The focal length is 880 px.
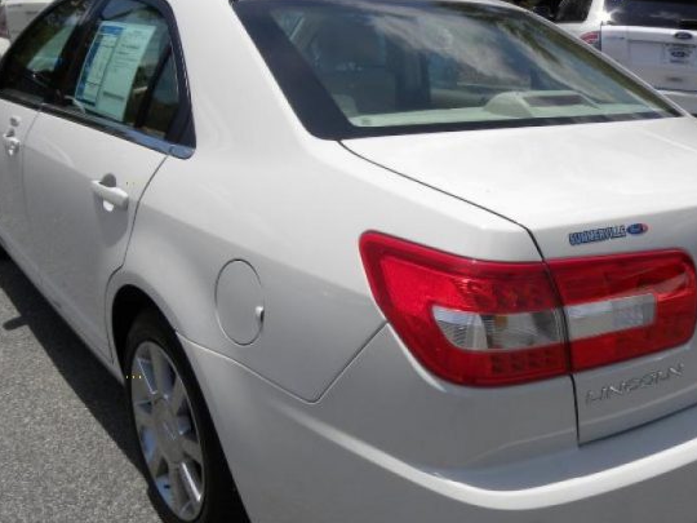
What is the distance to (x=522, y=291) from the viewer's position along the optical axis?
5.56 ft

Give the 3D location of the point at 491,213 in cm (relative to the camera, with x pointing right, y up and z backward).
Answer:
(29, 9, -175)

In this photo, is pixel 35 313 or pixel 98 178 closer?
pixel 98 178

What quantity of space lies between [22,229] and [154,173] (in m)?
1.42

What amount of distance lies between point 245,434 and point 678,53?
23.7 feet

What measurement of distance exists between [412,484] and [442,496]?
0.07m

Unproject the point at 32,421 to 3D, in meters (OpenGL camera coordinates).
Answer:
(-1.21, -0.62, -3.39)

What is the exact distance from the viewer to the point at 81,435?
10.8 feet

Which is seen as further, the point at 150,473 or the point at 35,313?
the point at 35,313

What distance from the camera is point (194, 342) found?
2217 millimetres

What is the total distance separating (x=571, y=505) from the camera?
1708mm

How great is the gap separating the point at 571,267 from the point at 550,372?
0.21m

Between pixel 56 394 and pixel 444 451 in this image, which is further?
pixel 56 394

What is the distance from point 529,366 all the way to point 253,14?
1.42 metres

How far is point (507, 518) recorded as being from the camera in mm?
1673

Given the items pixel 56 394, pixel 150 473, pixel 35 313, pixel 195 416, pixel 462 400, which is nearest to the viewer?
pixel 462 400

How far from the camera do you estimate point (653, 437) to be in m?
1.87

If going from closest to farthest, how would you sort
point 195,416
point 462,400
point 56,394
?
point 462,400 → point 195,416 → point 56,394

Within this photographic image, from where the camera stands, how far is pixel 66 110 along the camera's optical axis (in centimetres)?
329

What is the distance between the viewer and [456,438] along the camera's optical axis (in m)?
1.69

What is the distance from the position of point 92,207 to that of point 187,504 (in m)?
0.98

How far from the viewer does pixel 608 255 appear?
1754 mm

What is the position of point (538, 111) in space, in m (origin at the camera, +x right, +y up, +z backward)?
(0.55, 0.43, -2.54)
